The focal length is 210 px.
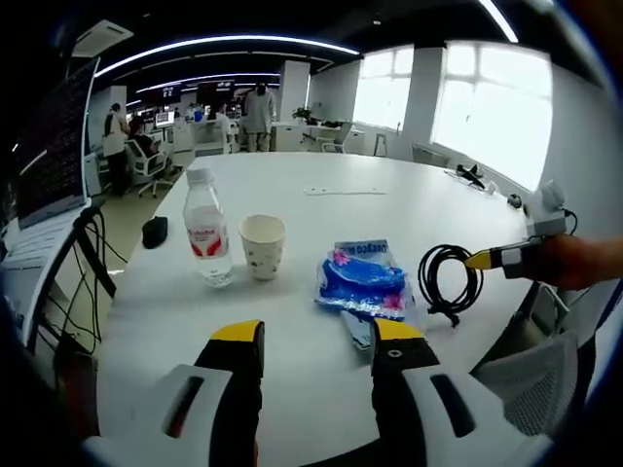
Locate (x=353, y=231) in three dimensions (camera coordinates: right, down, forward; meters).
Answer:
(0.081, -0.002, 0.454)

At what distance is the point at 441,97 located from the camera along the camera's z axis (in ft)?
7.19

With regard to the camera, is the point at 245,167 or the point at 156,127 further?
the point at 156,127

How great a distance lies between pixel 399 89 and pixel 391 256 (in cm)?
406.1

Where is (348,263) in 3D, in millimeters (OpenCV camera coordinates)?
(50, 52, 333)

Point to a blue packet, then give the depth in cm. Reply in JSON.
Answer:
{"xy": [362, 282], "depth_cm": 28.8}

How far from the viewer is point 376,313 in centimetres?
25.3

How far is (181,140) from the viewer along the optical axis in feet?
12.44

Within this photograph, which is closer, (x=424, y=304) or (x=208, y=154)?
(x=424, y=304)

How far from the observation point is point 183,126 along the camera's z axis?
364.5 cm

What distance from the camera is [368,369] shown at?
0.20m

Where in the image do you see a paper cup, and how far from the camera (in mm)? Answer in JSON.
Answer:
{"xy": [261, 245], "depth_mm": 257}

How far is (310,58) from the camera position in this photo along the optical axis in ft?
14.45

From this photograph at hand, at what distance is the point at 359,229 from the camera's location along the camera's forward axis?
0.47 metres

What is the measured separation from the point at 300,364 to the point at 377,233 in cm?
33.9

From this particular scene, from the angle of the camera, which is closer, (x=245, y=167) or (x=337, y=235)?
(x=337, y=235)

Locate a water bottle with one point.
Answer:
[206, 240]

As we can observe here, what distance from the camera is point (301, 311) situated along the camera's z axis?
26.5 cm

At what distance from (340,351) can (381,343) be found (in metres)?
0.17

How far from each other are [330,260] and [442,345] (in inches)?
8.48

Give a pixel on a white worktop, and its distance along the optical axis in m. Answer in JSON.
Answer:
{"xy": [390, 209], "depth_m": 0.581}
